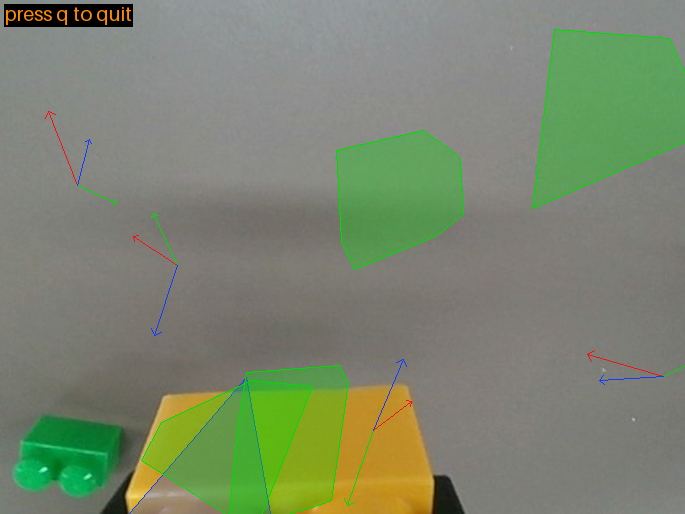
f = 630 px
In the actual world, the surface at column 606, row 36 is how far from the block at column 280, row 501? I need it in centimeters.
about 40.9 centimeters
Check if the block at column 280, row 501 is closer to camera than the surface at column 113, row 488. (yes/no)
yes
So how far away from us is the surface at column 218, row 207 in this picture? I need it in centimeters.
about 44.4 centimeters
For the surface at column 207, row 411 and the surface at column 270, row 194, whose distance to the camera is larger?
the surface at column 270, row 194
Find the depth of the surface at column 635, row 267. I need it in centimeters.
about 47.7 centimeters
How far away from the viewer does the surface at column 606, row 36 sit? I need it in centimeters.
about 42.7 centimeters
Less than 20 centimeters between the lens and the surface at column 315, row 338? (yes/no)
no
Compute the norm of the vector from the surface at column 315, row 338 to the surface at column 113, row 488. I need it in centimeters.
about 21.2 centimeters
